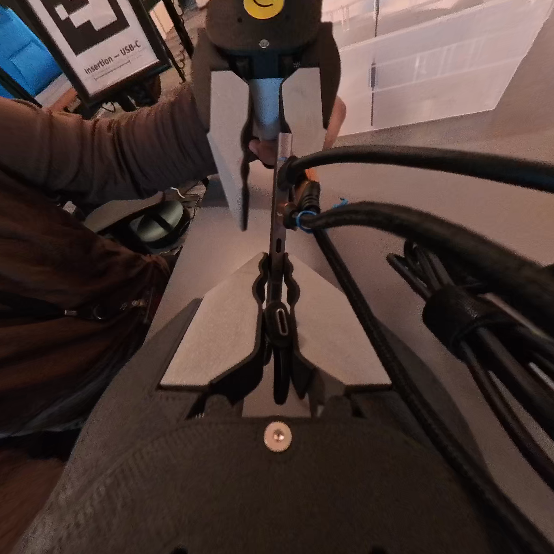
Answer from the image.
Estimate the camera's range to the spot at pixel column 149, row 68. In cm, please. 57.4 centimetres
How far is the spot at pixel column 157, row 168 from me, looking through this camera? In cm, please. 30.7 centimetres
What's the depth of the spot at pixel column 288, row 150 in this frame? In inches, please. 4.9 inches
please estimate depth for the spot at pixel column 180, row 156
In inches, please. 11.4 inches
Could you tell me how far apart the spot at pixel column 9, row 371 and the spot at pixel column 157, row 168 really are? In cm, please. 30.5 centimetres
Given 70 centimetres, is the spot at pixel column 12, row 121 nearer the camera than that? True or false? true
